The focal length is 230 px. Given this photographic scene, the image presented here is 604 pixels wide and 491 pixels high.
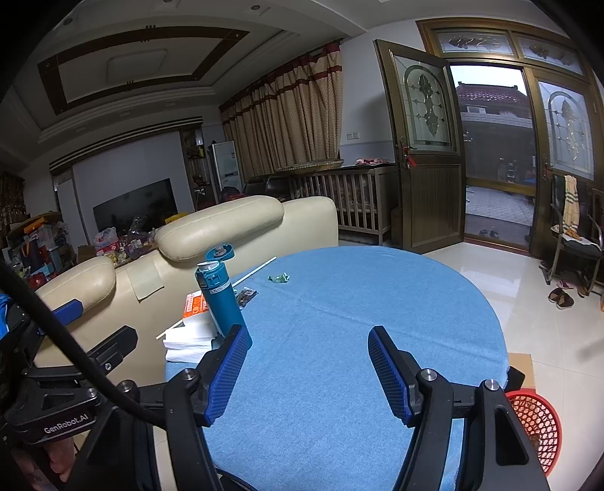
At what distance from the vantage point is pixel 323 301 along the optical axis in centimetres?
66.8

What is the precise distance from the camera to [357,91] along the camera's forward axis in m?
2.312

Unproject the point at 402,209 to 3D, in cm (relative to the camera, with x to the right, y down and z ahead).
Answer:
(89.1, -51.0, 197.8)

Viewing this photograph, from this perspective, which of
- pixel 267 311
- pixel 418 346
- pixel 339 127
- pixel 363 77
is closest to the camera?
pixel 418 346

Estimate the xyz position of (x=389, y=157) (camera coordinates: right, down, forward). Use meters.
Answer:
(1.040, -1.331, 2.530)

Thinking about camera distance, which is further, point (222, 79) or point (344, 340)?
point (222, 79)

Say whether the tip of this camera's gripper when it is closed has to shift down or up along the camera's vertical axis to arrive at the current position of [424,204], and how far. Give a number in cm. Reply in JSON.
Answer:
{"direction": "up", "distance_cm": 63.1}

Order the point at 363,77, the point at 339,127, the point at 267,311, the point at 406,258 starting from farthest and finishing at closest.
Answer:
the point at 339,127 > the point at 363,77 > the point at 406,258 > the point at 267,311

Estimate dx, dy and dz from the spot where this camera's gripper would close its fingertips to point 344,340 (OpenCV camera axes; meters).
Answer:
(0.087, 0.138, 0.386)

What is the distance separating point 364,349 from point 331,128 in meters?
3.028

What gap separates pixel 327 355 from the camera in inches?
18.96

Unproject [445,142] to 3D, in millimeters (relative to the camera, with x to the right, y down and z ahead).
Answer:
(1434, -1256, 1821)

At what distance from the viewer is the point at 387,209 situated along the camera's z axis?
2.322m

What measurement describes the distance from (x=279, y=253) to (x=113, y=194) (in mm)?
4137

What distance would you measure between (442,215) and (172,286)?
245.0 centimetres

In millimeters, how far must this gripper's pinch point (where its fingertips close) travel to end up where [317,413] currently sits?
318

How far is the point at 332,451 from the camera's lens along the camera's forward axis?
27.9cm

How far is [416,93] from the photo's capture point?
1.567 metres

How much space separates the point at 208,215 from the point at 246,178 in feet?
12.440

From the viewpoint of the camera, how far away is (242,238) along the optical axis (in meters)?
0.909

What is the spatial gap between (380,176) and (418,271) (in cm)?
172.0

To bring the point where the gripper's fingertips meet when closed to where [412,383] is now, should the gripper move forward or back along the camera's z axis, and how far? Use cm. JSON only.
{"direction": "back", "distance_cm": 5.5}

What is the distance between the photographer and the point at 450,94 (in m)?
1.564

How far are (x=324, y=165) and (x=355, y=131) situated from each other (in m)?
0.783

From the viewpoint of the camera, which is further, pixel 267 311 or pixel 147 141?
pixel 147 141

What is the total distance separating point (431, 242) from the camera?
2193mm

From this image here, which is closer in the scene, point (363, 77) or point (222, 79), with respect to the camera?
point (363, 77)
